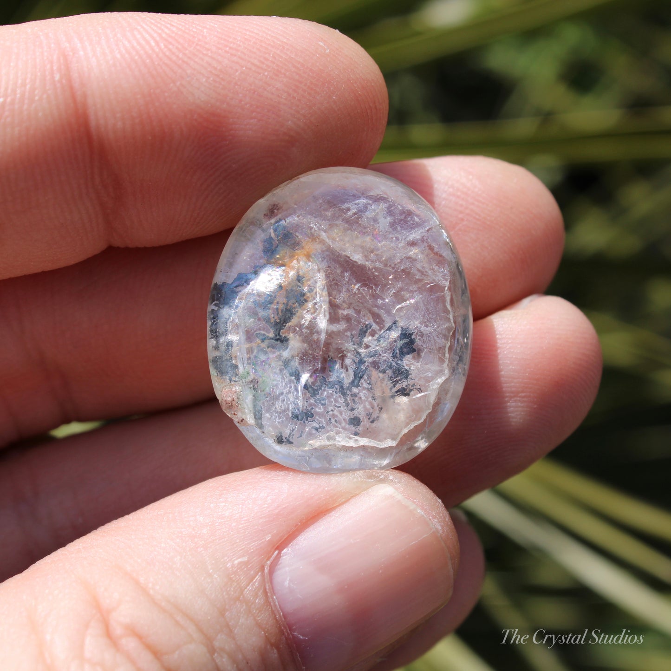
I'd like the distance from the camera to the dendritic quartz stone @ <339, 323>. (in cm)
8.4 cm.

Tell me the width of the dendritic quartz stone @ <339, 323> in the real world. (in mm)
23 mm.

